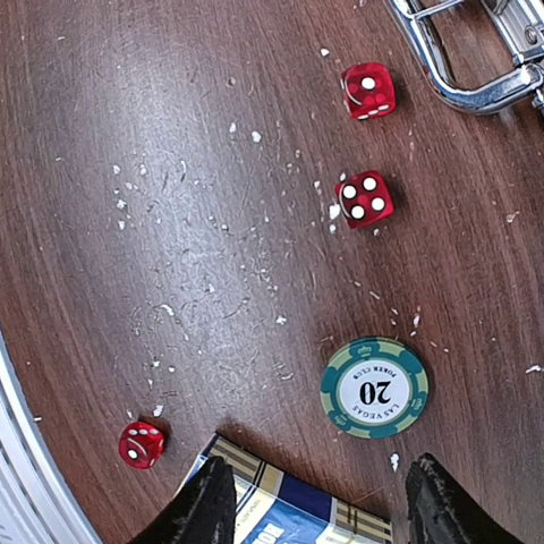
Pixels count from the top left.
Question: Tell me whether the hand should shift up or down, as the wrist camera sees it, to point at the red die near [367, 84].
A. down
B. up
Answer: B. up

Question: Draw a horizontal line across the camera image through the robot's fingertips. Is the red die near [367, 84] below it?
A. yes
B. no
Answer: B. no

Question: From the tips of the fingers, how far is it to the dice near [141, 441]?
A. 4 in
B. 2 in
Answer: A. 4 in

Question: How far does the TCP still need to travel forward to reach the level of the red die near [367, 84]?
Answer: 3 in

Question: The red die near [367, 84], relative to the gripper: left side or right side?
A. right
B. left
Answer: A. right

